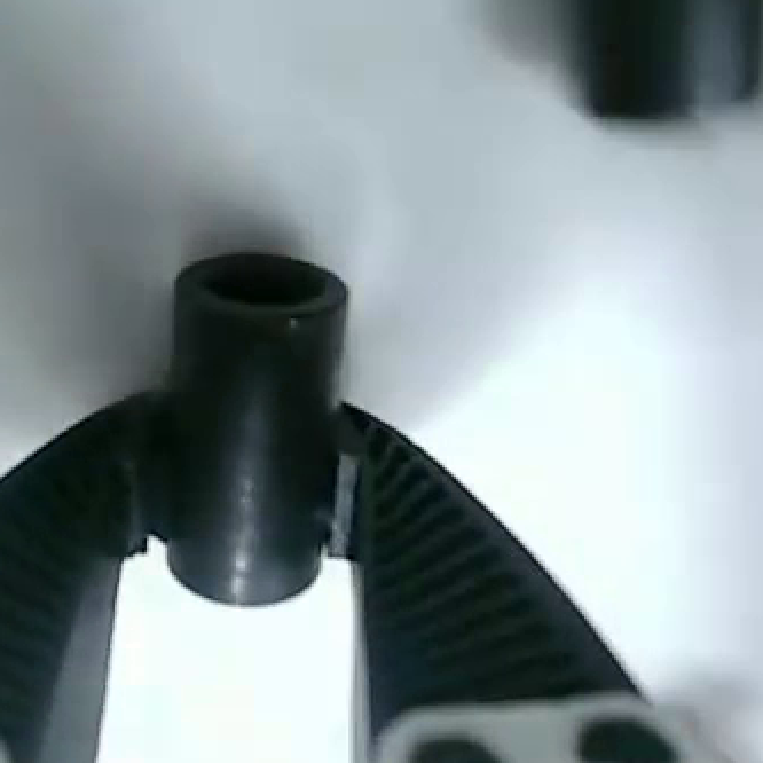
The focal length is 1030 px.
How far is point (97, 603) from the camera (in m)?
0.106
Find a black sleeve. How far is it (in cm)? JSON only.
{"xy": [255, 354], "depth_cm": 12.0}
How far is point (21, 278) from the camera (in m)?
0.148
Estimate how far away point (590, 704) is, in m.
0.082
